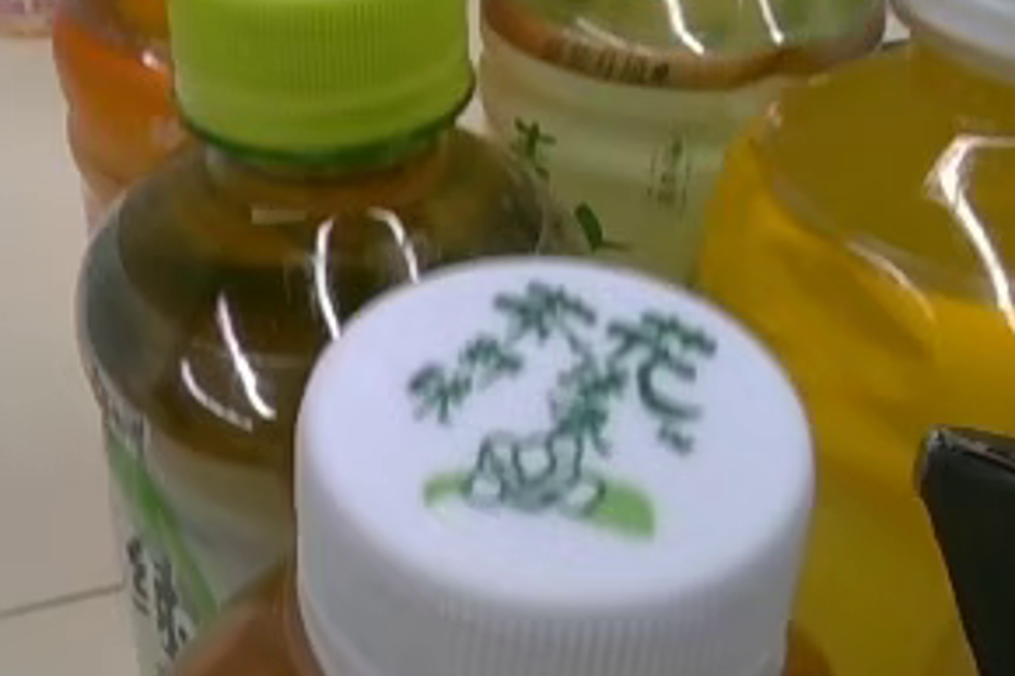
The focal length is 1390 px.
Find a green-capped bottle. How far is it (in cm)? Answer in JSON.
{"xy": [337, 183], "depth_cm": 13.7}
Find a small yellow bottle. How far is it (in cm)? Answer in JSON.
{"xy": [967, 225], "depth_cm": 14.3}
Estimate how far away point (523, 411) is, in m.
0.079
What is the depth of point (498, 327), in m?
0.085
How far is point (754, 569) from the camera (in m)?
0.075
